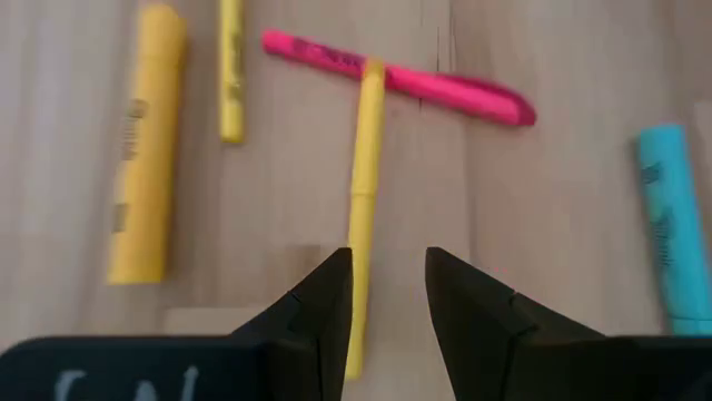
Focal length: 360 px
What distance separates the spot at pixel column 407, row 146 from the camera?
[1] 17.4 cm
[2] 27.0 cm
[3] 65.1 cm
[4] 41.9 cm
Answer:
[1] 17.4 cm
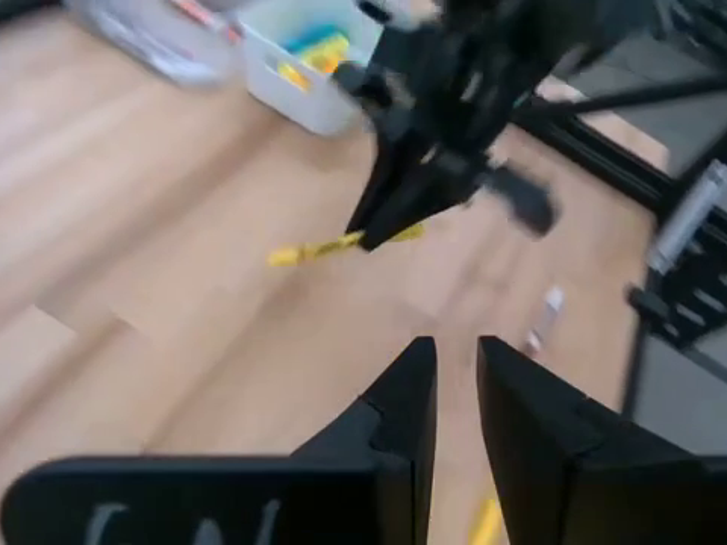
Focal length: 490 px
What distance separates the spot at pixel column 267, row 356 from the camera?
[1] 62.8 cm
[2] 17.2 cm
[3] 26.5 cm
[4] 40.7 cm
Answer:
[4] 40.7 cm
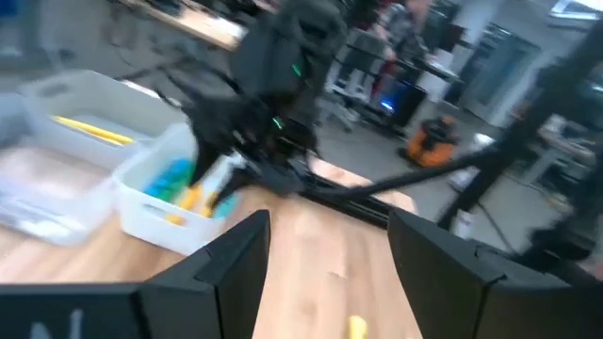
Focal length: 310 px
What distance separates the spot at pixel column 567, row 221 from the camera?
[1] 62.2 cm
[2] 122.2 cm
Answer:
[1] 62.2 cm
